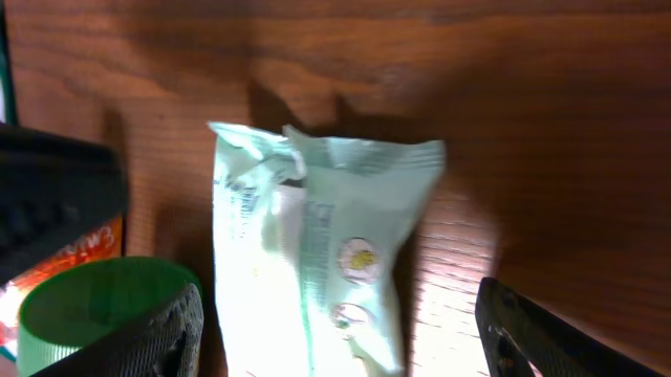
Prompt: If you slide a card upward over the picture from the bottom, which of the green-lidded jar at pixel x=82, y=304 or the green packet at pixel x=322, y=197 disappears later?
Response: the green packet

Prompt: Sweeping a vertical line from the image's left edge toward its right, would it reach the green packet at pixel x=322, y=197 before the green-lidded jar at pixel x=82, y=304?
Response: no

Prompt: From the camera's perspective, is 'to the right of the green packet at pixel x=322, y=197' a wrong description of where the green-lidded jar at pixel x=82, y=304 is?
Response: yes

